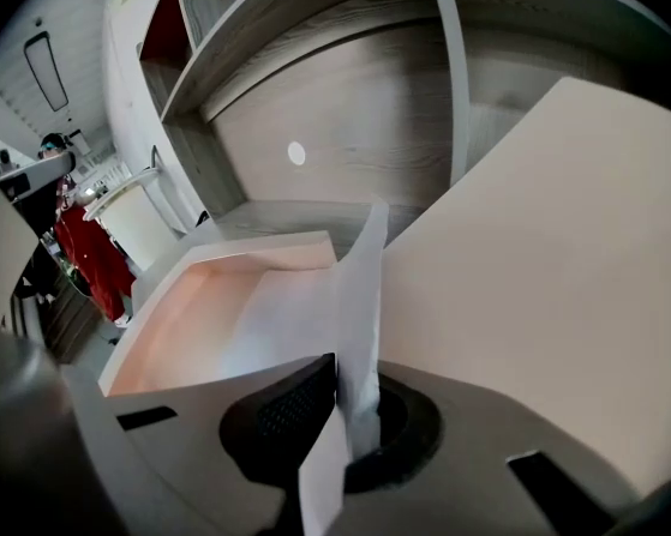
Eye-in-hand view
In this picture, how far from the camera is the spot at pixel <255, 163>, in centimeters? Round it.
43 centimeters
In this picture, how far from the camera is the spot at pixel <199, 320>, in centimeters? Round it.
21 centimeters
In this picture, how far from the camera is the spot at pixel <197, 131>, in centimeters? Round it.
37 centimeters
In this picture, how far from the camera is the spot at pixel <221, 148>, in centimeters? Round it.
44 centimeters
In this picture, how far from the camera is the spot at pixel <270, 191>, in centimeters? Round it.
47 centimeters
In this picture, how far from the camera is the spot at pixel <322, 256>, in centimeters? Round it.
21 centimeters
